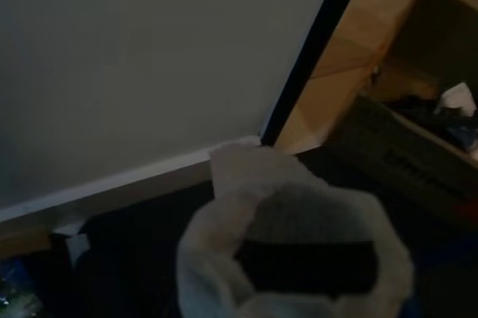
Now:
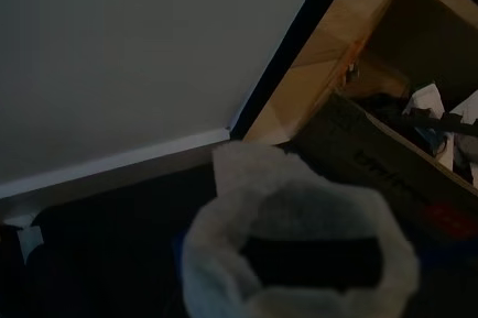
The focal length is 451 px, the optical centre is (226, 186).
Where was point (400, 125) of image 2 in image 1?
[430, 125]
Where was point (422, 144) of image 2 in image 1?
[454, 141]
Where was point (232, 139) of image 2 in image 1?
[263, 145]
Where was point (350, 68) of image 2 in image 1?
[375, 71]
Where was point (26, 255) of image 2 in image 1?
[75, 261]
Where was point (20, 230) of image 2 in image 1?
[68, 238]
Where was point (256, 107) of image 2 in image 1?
[283, 112]
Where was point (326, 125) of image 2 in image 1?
[355, 128]
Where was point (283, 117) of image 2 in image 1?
[313, 123]
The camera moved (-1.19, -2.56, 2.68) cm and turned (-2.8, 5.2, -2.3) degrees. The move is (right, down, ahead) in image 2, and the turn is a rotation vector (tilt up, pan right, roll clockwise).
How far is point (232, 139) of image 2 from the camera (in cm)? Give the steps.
Match in image 1: (263, 145)
Lens distortion: small
Without the rotation = (263, 145) rotated by (2.8, -5.2, 2.3) degrees = (224, 124)
Parallax in y = 124 - 139 = -15 px
Pixels from centre = 124 - 186 = -62 px
Depth = (focal length · move down - pixels from centre · move ahead) / parallax = (451 · (-2.56) - (-62) · 2.68) / (-15) = (-1154.56 - (-166.16)) / (-15) = -988.4 / (-15) = 65.9 cm
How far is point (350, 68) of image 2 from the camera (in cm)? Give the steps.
Match in image 1: (375, 71)
Lens distortion: small
Without the rotation = (375, 71) rotated by (2.8, -5.2, 2.3) degrees = (337, 56)
Parallax in x = 337 - 350 = -13 px
Pixels from centre = 337 - 226 = 111 px
Depth = (focal length · move right - pixels from centre · move ahead) / parallax = (451 · (-1.19) - 111 · 2.68) / (-13) = (-536.69 - 297.48) / (-13) = -834.17 / (-13) = 64.2 cm
